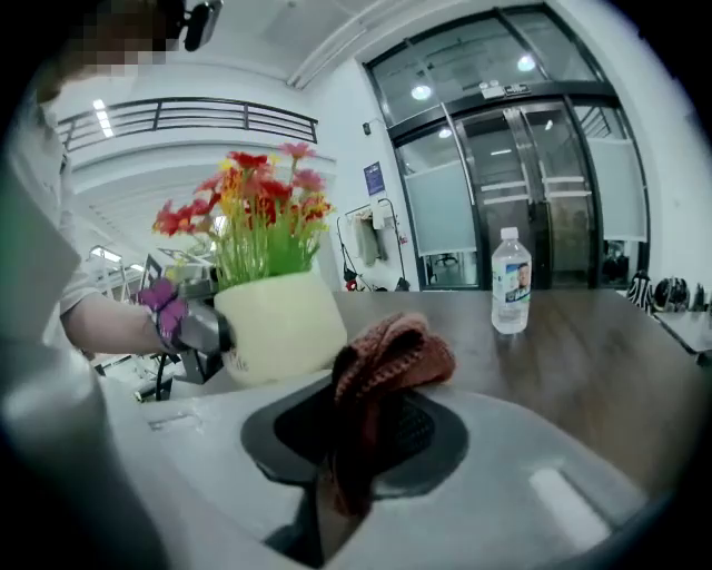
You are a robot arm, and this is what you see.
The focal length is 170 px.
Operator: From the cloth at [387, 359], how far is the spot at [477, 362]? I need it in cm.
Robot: Approximately 25 cm
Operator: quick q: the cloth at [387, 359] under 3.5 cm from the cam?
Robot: No
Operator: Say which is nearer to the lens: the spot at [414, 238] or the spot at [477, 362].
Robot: The spot at [477, 362]
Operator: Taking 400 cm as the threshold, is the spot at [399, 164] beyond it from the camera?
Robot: No
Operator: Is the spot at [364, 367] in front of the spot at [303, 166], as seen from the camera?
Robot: Yes
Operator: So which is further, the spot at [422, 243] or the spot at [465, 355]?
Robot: The spot at [422, 243]
